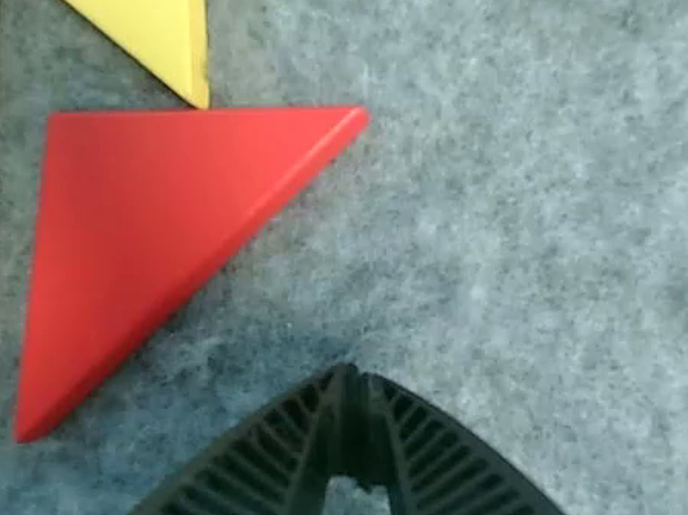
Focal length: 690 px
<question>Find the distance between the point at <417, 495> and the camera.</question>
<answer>94 mm.</answer>
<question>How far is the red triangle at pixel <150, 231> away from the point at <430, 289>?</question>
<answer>56 mm.</answer>
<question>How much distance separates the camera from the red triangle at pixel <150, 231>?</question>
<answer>139 mm.</answer>
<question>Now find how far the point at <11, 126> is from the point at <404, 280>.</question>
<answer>94 mm.</answer>
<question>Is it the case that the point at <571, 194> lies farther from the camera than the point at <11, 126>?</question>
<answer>No.</answer>
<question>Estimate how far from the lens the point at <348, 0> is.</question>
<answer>148 mm.</answer>
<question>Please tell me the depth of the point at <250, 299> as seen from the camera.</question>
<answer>144 mm.</answer>
